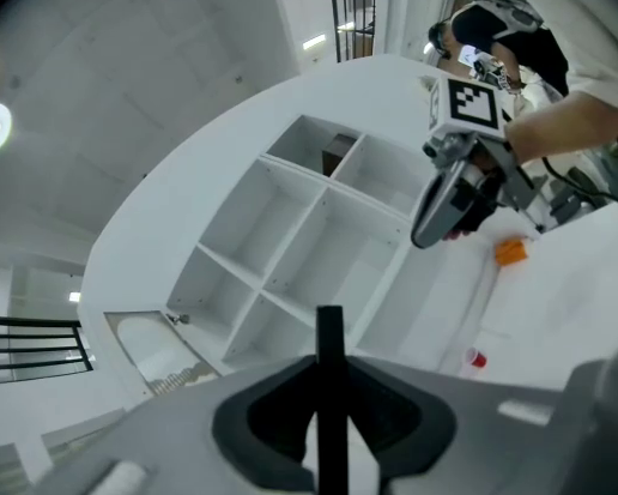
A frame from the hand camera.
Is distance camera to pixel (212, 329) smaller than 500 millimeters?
no

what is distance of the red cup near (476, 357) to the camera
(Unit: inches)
17.9 inches

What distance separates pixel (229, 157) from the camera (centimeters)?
112.2 centimeters

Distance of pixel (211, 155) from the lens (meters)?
1.182 meters

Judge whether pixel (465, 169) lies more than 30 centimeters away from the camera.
no

